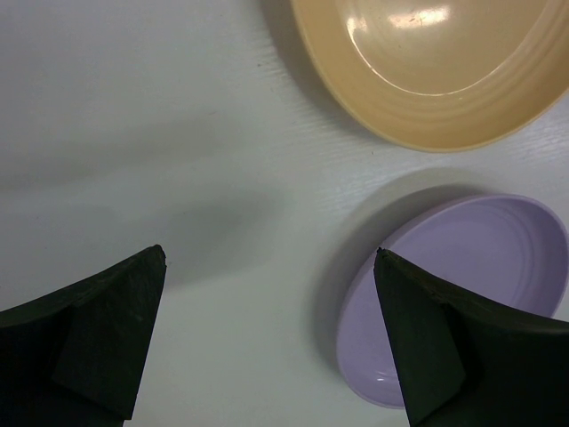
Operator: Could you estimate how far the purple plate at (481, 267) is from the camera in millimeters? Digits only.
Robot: 276
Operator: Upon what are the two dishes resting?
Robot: The two dishes are resting on a smooth, pale surface.
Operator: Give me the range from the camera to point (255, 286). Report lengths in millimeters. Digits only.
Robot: 236
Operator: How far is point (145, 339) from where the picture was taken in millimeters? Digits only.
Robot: 125
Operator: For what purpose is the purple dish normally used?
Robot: It is normally used for holding or serving food.
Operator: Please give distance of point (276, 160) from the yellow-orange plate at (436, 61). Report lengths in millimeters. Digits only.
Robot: 107
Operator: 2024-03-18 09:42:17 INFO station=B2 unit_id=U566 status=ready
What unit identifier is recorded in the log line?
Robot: U566
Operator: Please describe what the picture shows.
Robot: The picture shows a tan plate and a purple plate on a pale surface, with two black gripper fingers in the foreground.
